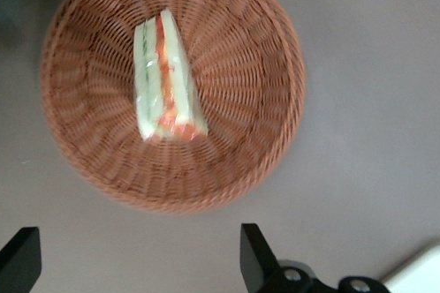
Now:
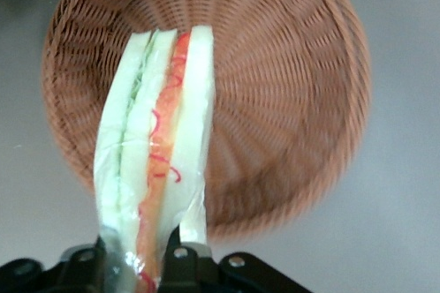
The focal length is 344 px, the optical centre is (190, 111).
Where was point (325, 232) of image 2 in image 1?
[296, 190]
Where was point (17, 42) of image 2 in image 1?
[14, 72]
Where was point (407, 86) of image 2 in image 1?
[337, 58]
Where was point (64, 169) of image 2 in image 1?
[68, 175]
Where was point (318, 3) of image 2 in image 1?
[253, 4]
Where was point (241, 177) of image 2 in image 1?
[220, 154]
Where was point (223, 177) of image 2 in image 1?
[206, 157]
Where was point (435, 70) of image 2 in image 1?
[355, 42]
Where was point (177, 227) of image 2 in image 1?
moved
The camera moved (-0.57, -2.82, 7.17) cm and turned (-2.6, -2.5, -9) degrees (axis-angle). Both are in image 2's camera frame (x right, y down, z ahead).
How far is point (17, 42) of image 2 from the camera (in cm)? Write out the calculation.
Same point in image 1: (14, 72)
Lens distortion: small
Without the rotation = (14, 72) rotated by (2.6, 2.5, 9) degrees = (40, 31)
Parallax in x = 40 - 17 = 23 px
Pixels from centre = 40 - 190 = -150 px
Depth = (focal length × move right - pixels from centre × move ahead) / parallax = (344 × (-0.57) - (-150) × 7.17) / 23 = (-196.08 - (-1075.5)) / 23 = 879.42 / 23 = 38.2 cm
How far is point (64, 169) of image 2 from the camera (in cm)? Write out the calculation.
Same point in image 1: (68, 175)
Lens distortion: small
Without the rotation = (68, 175) rotated by (2.6, 2.5, 9) degrees = (78, 140)
Parallax in y = 140 - 169 = -29 px
Pixels from centre = 140 - 111 = 29 px
Depth = (focal length × move down - pixels from centre × move ahead) / parallax = (344 × (-2.82) - 29 × 7.17) / (-29) = (-970.08 - 207.93) / (-29) = -1178.01 / (-29) = 40.6 cm
